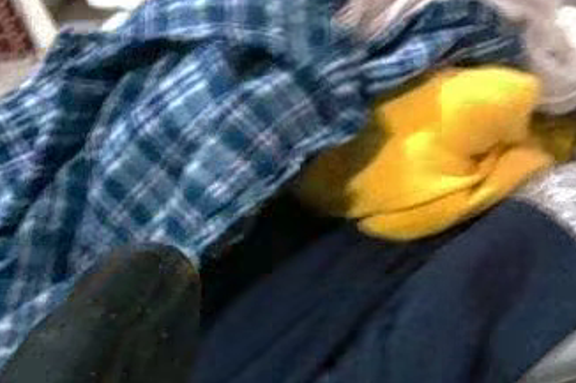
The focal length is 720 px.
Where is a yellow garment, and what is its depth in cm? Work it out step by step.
Position in the image: (440, 142)
Opposite edges: (331, 216), (538, 94)
Apparent size = √((538 − 331)² + (216 − 94)²) = 240 px
True size ≈ 11.9 cm
Depth = focal length × true size ÷ apparent size = 720 × 11.9 ÷ 240 = 35.7 cm
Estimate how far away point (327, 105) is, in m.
0.304
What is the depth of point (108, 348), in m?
0.072
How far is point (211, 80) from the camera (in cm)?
28.9
